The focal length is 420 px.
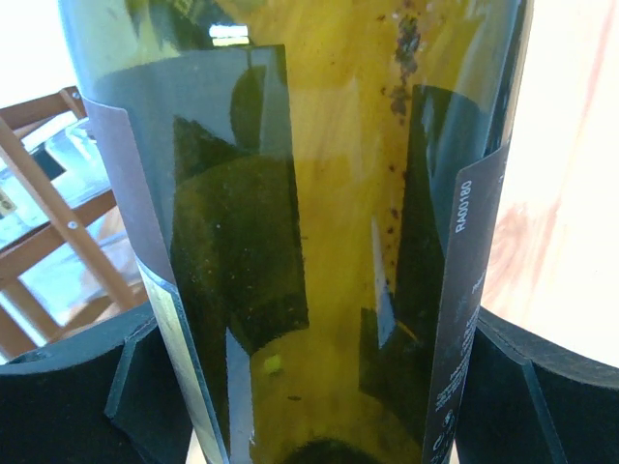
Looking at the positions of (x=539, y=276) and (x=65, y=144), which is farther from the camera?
(x=65, y=144)

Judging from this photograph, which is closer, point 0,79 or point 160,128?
point 160,128

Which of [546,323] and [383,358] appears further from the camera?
[546,323]

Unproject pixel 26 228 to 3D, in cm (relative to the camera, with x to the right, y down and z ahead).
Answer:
(-30.3, -0.4, 45.7)

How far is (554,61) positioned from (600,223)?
0.159 m

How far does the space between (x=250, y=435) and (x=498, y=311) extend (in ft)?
1.050

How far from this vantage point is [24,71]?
0.538 metres

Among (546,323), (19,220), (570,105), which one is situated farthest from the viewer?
(19,220)

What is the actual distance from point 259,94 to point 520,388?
0.068m

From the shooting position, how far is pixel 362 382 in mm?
65

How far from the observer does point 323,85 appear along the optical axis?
48 millimetres

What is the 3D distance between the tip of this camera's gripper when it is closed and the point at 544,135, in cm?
31.1

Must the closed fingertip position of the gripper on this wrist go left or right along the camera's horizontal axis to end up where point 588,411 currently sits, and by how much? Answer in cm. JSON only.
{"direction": "right", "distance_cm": 3.2}

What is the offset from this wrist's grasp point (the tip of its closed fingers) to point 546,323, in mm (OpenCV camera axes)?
(184, 53, 174)

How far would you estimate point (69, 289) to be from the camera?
50.1 cm

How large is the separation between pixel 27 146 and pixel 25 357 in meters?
0.394

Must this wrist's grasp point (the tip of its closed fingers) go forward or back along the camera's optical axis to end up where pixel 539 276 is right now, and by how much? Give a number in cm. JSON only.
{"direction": "forward", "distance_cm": 18.5}

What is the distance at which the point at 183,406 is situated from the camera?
10.7 centimetres

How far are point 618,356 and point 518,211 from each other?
5.27 inches

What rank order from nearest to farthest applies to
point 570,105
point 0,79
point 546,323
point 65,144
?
1. point 546,323
2. point 570,105
3. point 65,144
4. point 0,79

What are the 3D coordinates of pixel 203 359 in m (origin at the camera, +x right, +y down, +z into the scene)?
(-0.017, 0.021, 0.069)

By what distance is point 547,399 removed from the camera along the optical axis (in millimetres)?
65

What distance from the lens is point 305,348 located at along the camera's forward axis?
0.062 meters

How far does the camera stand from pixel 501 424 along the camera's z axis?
83mm

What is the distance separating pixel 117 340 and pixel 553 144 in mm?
382

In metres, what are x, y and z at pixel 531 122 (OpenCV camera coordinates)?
(0.202, -0.100, 0.369)

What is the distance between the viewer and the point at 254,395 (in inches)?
2.70
